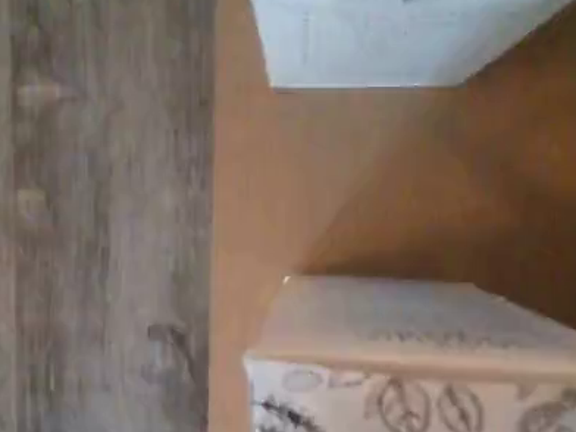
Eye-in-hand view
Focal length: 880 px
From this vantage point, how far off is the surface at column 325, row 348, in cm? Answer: It's 13.2 cm away.
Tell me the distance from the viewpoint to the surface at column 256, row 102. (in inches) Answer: It's about 12.2 in away.
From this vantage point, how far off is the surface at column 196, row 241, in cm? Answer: Its depth is about 38.2 cm.
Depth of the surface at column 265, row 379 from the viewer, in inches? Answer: Somewhere near 5.0 in.
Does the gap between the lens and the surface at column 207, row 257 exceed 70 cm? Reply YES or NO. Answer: NO
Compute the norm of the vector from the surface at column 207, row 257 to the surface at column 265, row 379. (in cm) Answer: It comes to 25.8 cm.
